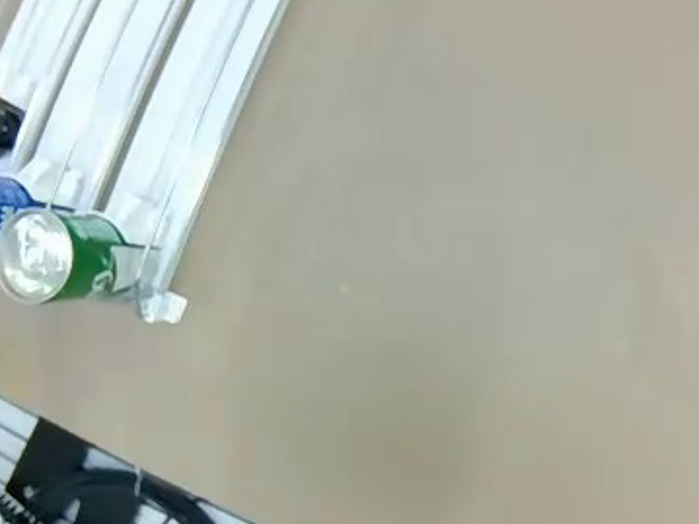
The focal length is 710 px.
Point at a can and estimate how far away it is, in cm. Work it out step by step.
Location: (51, 258)
Opposite edges: (69, 215), (69, 299)
Size in the image = 299 - 215 = 84 px
Real size ≈ 4.6 cm
Depth = focal length * real size / size in the image = 710 * 4.6 / 84 = 38.9 cm
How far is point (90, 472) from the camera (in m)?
0.659
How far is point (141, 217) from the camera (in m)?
0.485
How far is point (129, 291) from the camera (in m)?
0.461
